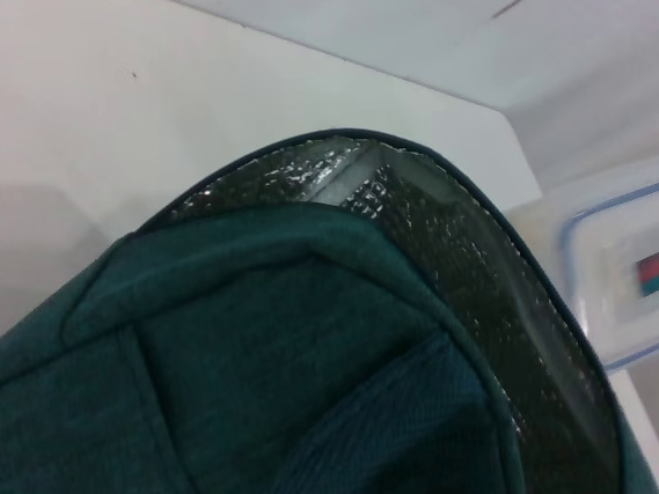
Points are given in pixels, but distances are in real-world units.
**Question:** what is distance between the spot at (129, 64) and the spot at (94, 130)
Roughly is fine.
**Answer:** 63 millimetres

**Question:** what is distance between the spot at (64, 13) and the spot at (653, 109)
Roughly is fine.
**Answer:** 1037 millimetres

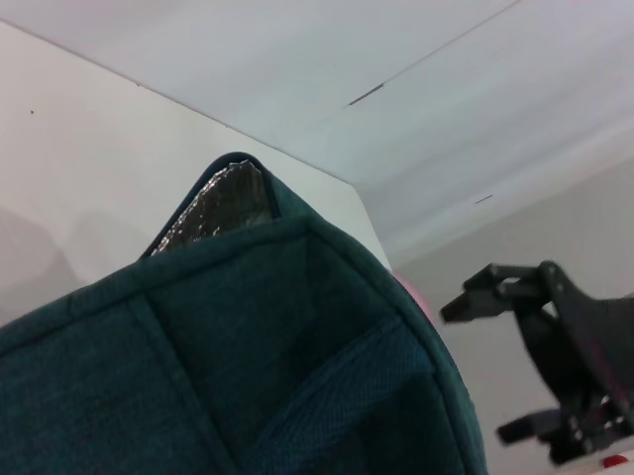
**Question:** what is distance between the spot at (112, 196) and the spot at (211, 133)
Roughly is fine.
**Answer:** 192 millimetres

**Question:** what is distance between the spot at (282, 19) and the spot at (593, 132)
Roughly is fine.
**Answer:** 883 millimetres

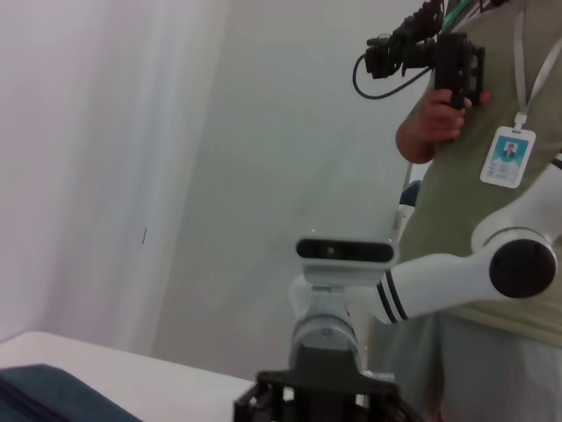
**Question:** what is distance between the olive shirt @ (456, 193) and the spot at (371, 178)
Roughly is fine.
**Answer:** 891 millimetres

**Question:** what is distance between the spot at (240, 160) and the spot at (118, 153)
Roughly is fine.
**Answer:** 691 millimetres

